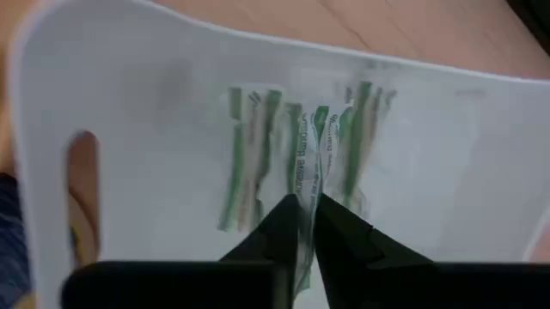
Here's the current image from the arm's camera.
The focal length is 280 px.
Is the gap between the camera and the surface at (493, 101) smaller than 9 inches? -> Yes
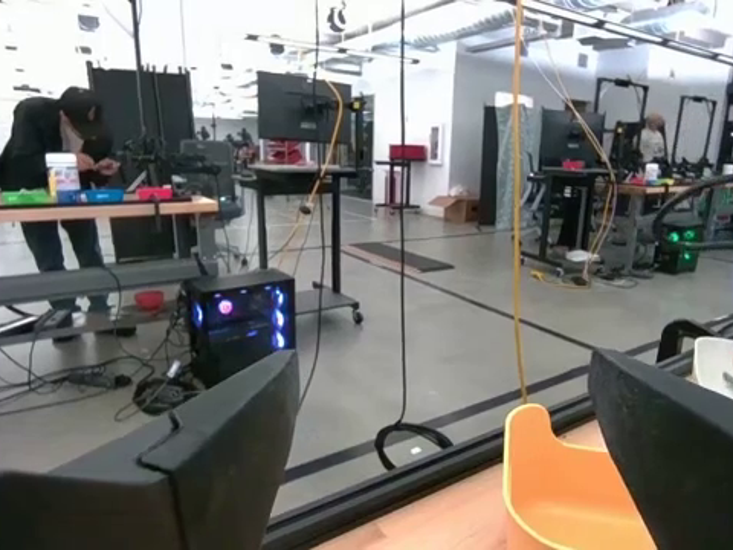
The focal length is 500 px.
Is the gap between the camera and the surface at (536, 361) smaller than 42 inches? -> No
